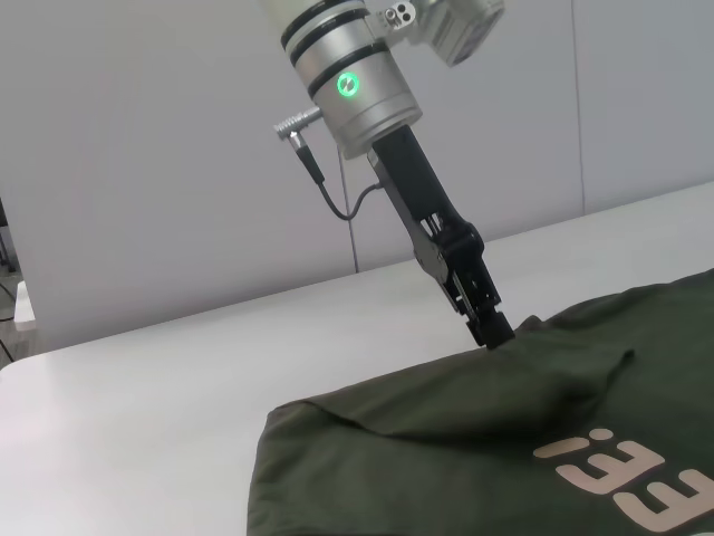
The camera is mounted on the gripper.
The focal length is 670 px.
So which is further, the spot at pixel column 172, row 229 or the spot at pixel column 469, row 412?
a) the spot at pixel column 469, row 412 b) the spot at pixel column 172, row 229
b) the spot at pixel column 172, row 229
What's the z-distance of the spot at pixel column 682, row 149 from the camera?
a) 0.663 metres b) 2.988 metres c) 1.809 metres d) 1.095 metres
d) 1.095 metres
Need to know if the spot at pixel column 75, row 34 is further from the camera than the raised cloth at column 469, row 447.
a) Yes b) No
a) Yes
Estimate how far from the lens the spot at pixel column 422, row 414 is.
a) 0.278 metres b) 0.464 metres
b) 0.464 metres
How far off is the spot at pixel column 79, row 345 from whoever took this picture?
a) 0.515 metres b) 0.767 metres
b) 0.767 metres
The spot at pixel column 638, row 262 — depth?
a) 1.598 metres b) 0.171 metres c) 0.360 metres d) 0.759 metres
d) 0.759 metres
